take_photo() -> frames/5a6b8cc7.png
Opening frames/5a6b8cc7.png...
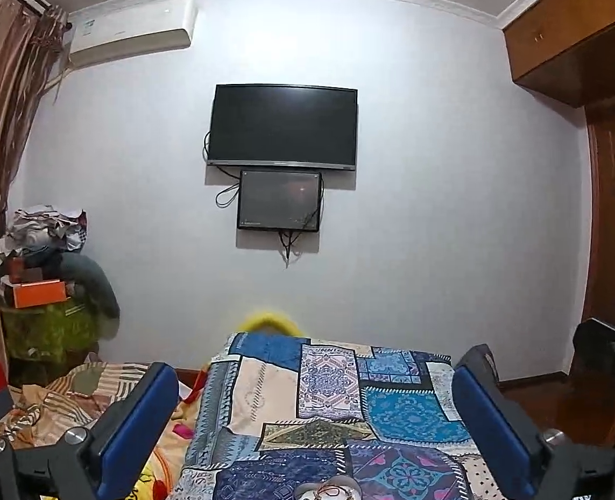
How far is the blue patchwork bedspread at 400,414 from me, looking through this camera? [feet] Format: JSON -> {"estimate_ft": 2.5}
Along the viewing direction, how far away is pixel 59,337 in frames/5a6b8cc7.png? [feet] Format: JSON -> {"estimate_ft": 3.9}
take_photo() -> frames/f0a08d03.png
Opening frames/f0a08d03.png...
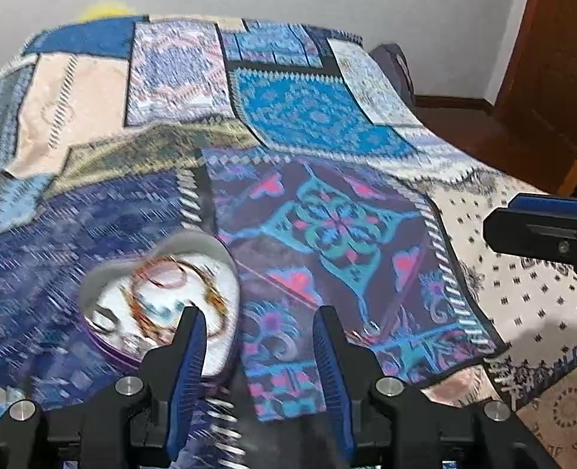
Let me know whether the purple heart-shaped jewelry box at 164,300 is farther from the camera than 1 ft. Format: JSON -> {"estimate": false}
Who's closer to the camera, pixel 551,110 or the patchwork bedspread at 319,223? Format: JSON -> {"estimate": "patchwork bedspread at 319,223"}
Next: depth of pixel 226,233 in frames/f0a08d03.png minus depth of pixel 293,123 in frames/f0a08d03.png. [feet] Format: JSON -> {"estimate_ft": -0.9}
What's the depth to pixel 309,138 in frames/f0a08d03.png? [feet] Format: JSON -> {"estimate_ft": 1.6}
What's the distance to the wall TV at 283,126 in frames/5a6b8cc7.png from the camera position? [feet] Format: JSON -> {"estimate_ft": 5.1}
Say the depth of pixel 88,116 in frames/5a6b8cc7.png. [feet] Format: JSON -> {"estimate_ft": 5.1}
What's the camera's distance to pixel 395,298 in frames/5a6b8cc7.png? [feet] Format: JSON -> {"estimate_ft": 5.6}
